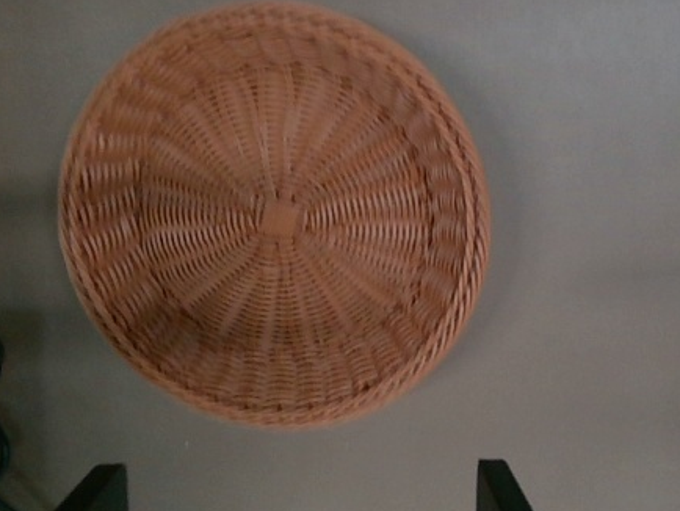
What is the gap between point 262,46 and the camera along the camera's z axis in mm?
404

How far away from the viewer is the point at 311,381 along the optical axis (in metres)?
0.467

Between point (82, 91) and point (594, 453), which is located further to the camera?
point (594, 453)

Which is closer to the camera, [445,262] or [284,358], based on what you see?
[445,262]

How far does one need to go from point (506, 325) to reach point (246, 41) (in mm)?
286

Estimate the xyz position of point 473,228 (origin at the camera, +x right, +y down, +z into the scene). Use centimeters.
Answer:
(9.0, -1.9, 40.2)

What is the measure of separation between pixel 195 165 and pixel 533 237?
0.260 metres

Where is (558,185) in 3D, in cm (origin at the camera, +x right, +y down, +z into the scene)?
(16.5, -5.3, 44.5)

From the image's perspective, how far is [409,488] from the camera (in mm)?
518

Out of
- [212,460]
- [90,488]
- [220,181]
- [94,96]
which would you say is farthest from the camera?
[212,460]

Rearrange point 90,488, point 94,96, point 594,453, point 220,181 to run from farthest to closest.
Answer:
point 594,453 > point 220,181 > point 94,96 > point 90,488

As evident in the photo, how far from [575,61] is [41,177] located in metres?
0.411

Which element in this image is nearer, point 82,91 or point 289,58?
point 289,58

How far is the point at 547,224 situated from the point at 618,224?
0.054 meters

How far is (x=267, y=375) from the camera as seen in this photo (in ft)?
1.561

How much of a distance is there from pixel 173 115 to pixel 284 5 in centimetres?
12.0

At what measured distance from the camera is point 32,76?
1.516 feet

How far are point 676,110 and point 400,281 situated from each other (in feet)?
0.787

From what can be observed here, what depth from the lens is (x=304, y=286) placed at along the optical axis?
18.49 inches

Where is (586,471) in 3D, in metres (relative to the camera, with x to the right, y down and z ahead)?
(0.206, 0.180, 0.500)

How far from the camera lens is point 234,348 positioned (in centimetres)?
48.2

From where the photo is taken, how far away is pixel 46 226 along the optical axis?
19.28 inches

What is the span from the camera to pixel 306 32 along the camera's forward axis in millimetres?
381
